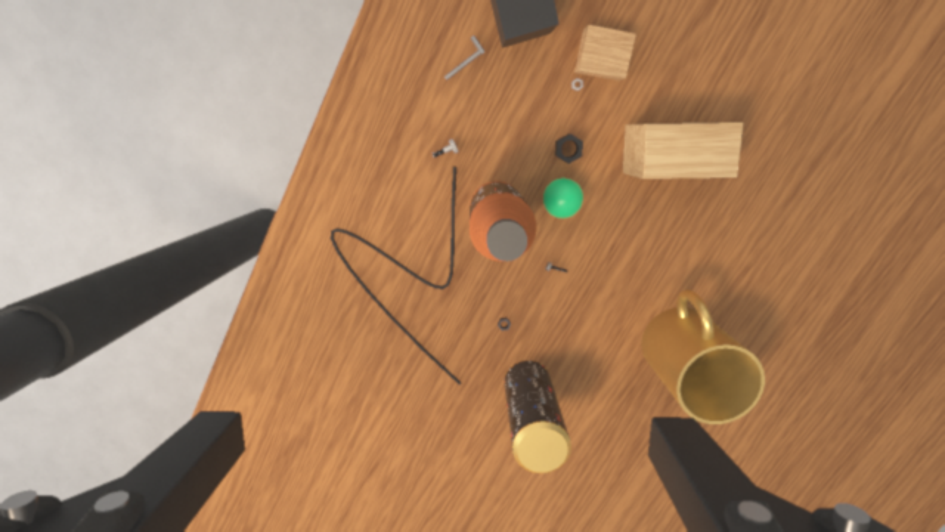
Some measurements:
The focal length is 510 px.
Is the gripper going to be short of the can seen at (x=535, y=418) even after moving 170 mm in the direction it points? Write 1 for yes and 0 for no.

1

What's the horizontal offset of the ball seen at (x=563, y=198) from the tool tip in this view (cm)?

right: 8.7

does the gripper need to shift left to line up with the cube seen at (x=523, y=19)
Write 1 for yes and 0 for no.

0

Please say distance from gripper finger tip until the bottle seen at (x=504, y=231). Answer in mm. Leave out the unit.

270

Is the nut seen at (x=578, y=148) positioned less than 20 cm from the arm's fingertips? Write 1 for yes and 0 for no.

0

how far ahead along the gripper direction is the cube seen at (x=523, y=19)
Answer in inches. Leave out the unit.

15.1

